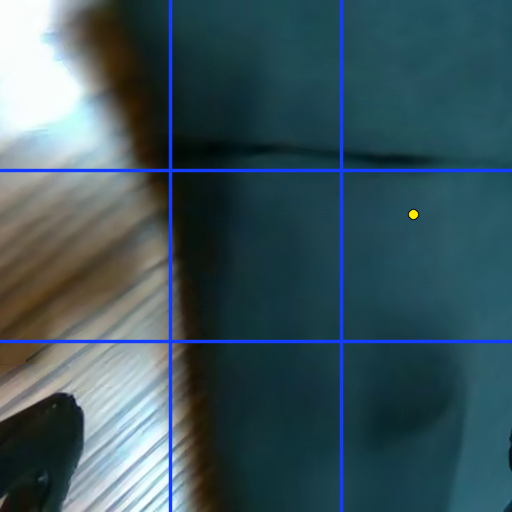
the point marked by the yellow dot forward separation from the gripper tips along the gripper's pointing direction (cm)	8
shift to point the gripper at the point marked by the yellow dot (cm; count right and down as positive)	[4, -2]
